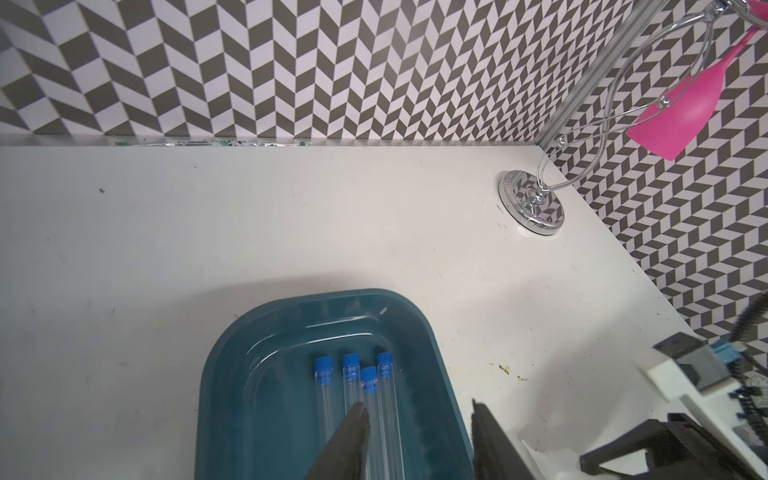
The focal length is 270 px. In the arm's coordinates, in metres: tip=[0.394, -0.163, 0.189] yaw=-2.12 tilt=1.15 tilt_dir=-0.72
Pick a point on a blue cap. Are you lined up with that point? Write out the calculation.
Blue cap: at (350, 359)
Where the gripper would land if lowered straight down: (331, 445)
Offset right in the image ≈ 0.007 m
Offset up in the image ≈ 0.065 m
Image right, in the arm's axes = (cos(yaw), sin(yaw)) = (cos(-2.12), sin(-2.12)) = (-0.522, -0.853)
Image up, in the arm's axes = (-sin(yaw), cos(yaw)) = (0.853, -0.522)
Move = offset right × image right + offset up × image up = 0.007 × (-0.522, -0.853) + 0.065 × (0.853, -0.522) = (0.052, -0.040) m
Goal = tip + move = (0.394, -0.163) + (0.052, -0.040) = (0.446, -0.203) m
Distance to move = √(0.052² + (-0.040)²) = 0.066 m
Lined up (within 0.02 m)? 0.066 ≥ 0.02, so no
